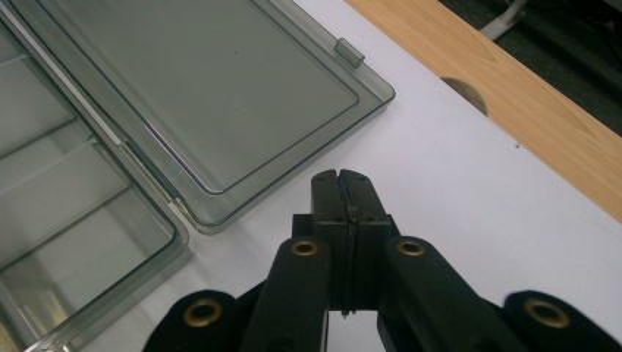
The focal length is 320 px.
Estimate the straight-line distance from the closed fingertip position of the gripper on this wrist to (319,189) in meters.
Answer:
0.018

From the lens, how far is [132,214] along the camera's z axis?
0.145 metres

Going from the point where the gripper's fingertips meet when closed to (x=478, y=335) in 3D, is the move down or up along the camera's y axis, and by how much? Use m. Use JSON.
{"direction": "down", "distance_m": 0.016}

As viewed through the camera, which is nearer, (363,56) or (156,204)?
(156,204)

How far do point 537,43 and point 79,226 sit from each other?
1.694m

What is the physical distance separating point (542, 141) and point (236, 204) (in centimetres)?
22.3

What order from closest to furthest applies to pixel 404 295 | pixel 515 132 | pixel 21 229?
1. pixel 404 295
2. pixel 21 229
3. pixel 515 132

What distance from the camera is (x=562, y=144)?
233 mm

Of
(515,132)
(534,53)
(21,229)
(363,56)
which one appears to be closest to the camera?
(21,229)

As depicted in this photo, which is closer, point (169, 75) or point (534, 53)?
point (169, 75)

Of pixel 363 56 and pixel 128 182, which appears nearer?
pixel 128 182

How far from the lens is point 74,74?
0.169m

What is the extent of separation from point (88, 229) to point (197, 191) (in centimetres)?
4.8

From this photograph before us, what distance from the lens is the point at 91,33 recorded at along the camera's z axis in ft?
0.590

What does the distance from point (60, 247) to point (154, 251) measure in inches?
1.50

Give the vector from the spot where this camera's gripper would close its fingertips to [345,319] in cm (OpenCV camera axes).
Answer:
(0.7, 5.5, 2.8)

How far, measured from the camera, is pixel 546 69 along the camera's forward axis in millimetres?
1269

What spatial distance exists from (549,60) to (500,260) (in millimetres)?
1518

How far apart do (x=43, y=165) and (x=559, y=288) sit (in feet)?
0.868

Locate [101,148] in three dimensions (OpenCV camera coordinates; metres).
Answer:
(-0.102, -0.014, 0.156)

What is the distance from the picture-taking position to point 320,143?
0.177 m

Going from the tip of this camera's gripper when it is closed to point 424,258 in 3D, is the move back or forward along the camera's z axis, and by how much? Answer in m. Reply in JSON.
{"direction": "back", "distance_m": 0.044}

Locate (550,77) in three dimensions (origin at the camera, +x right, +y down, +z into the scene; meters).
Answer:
(0.957, -0.399, 1.254)

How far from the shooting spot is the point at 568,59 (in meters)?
1.314

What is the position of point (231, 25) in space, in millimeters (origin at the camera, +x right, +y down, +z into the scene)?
(-50, -96, 201)

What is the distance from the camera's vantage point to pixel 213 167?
160mm

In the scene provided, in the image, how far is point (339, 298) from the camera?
0.083 m
